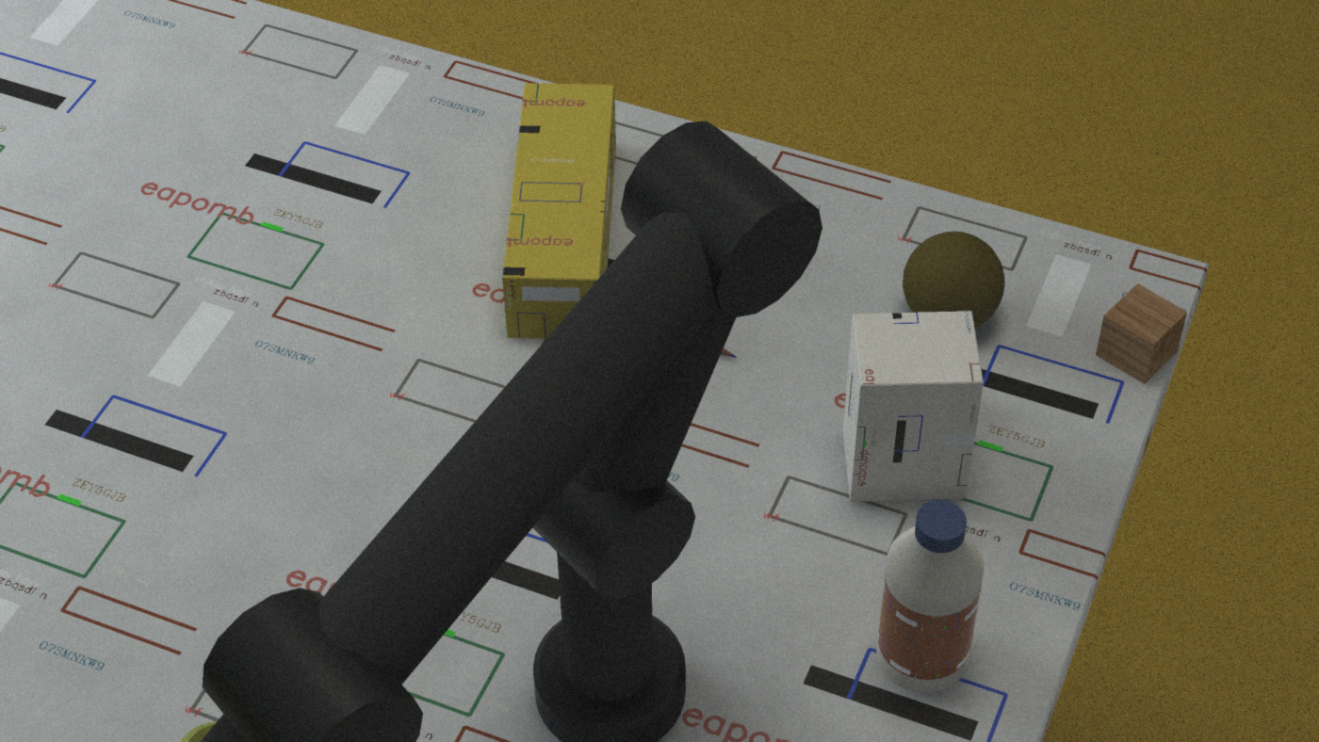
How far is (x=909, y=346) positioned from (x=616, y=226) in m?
0.326

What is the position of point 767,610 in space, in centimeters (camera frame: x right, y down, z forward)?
(7.0, 15.6, 147.5)

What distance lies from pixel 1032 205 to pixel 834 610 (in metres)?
1.418

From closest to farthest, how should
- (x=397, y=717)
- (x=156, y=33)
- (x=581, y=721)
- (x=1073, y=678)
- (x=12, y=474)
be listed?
(x=397, y=717) < (x=581, y=721) < (x=12, y=474) < (x=156, y=33) < (x=1073, y=678)

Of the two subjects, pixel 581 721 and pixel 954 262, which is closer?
pixel 581 721

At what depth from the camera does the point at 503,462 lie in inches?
43.16

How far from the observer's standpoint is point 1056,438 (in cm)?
156.9

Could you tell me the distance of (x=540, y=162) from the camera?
1.663 metres

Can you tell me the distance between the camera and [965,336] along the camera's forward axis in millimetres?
1469

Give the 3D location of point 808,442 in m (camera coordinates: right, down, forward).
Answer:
(0.104, 0.049, 1.569)

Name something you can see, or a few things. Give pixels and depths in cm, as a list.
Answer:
- box (559, 203): 163.4 cm

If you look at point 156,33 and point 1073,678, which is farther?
point 1073,678

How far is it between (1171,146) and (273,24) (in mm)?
1394

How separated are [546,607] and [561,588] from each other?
0.494ft

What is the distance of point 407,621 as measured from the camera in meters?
1.066

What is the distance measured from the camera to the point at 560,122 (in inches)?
66.57

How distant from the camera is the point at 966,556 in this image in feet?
4.454

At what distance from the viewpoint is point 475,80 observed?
181.9 cm
